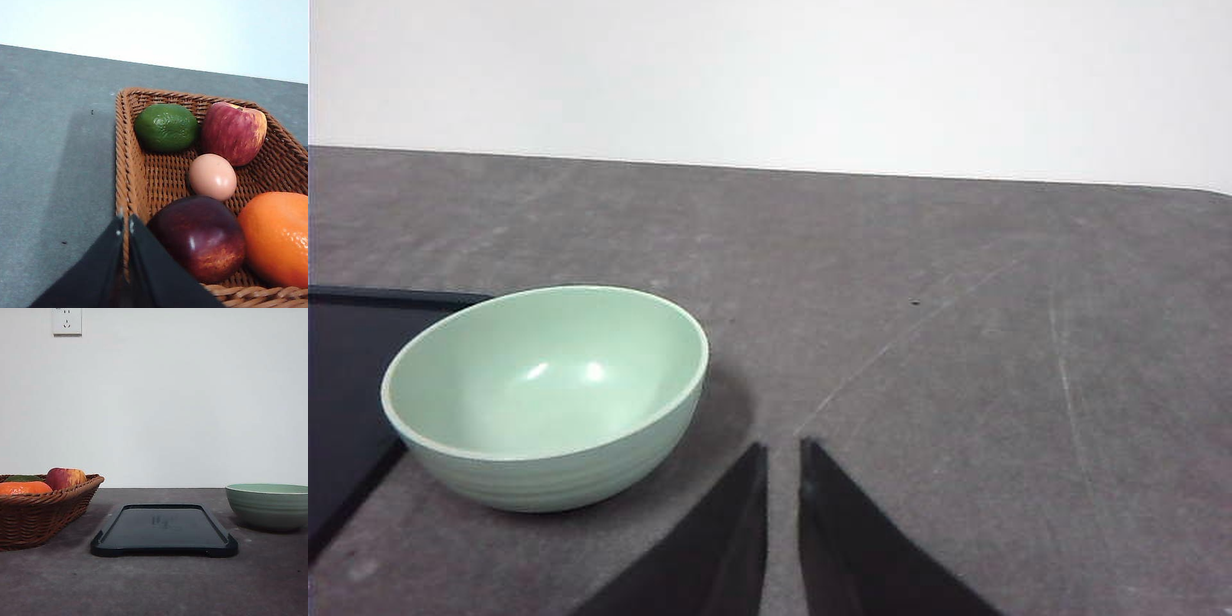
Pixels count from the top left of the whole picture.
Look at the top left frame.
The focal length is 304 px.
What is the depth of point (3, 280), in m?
0.22
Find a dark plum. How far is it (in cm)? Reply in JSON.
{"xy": [201, 237], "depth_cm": 19.1}
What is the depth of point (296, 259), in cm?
20.0
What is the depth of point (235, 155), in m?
0.34
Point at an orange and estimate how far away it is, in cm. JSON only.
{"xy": [290, 238], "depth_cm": 20.5}
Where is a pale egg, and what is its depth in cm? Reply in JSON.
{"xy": [212, 176], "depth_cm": 28.4}
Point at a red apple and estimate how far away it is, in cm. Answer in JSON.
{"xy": [233, 132], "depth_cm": 32.9}
